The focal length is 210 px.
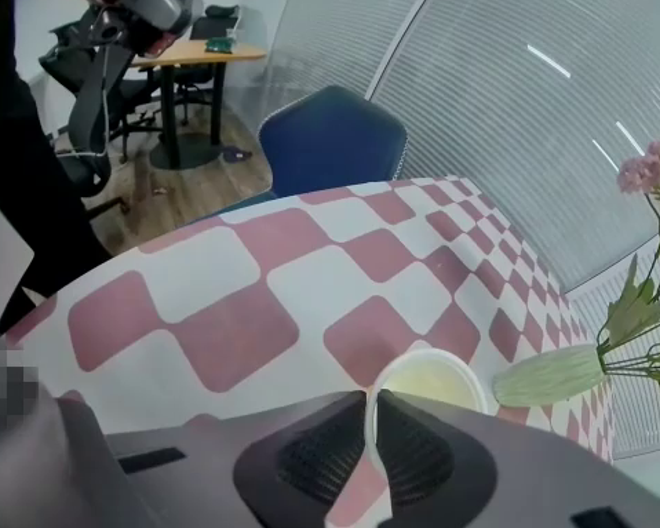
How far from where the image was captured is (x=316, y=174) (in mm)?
614

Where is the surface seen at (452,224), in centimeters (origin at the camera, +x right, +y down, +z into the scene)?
(23.8, -8.5, 36.9)

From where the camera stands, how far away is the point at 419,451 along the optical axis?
0.058m

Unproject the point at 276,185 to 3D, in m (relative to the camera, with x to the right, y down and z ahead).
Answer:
(-0.194, -0.278, 0.739)

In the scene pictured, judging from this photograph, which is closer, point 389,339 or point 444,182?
point 389,339

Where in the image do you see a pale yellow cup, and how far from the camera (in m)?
(434,378), 0.110 m

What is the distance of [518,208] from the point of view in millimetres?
535

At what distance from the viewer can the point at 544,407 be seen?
0.581 ft

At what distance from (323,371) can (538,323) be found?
0.451m

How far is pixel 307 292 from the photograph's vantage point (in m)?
0.196

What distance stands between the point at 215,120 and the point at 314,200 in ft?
5.956

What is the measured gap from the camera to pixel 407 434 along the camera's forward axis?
6.7cm

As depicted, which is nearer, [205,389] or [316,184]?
[205,389]

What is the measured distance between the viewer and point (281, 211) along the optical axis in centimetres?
24.7

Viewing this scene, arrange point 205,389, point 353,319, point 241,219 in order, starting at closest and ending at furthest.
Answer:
1. point 205,389
2. point 353,319
3. point 241,219

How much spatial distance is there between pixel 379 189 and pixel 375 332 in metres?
0.253

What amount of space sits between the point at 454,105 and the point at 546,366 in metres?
0.847

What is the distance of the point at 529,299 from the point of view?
1.071 ft
